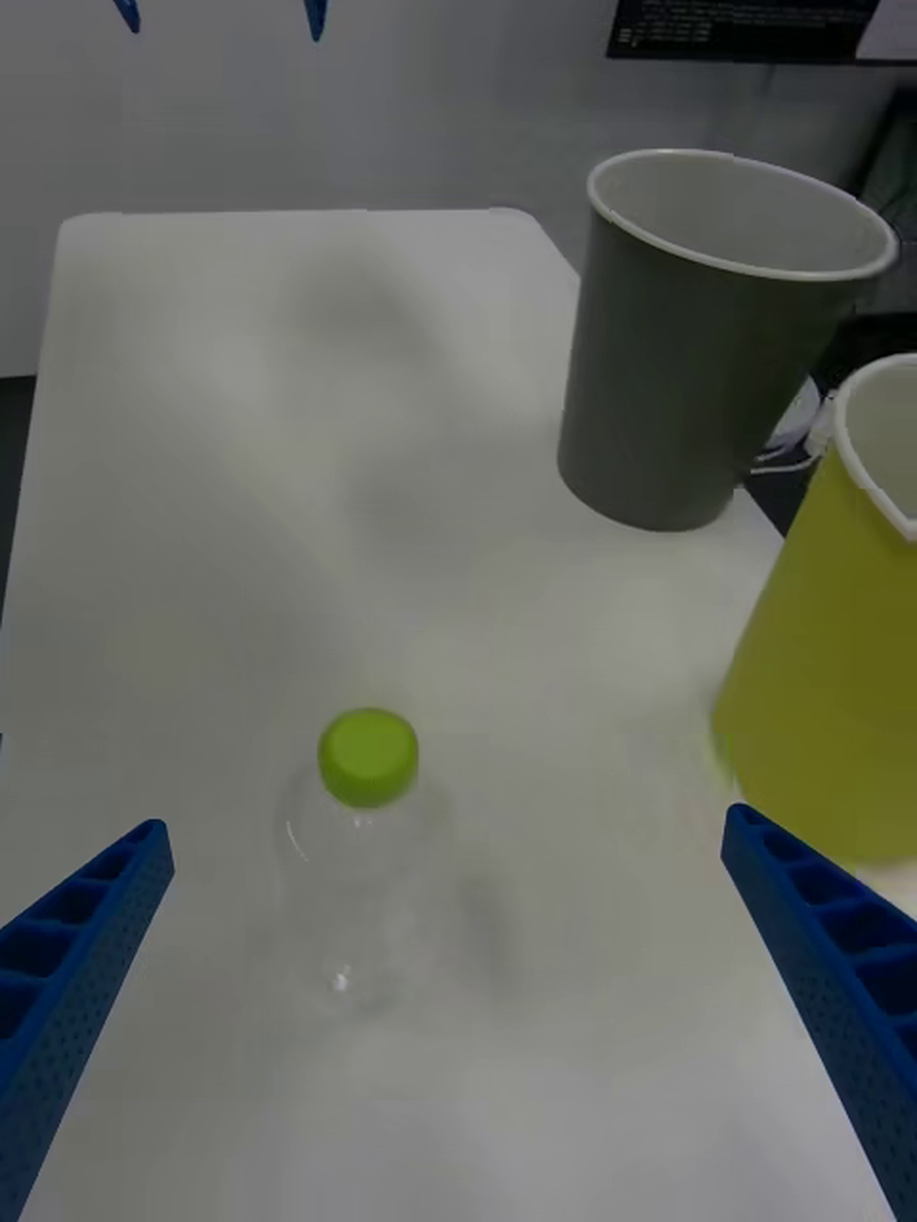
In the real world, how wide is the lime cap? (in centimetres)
3.0
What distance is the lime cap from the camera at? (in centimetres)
22.7
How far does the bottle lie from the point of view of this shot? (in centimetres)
24.5
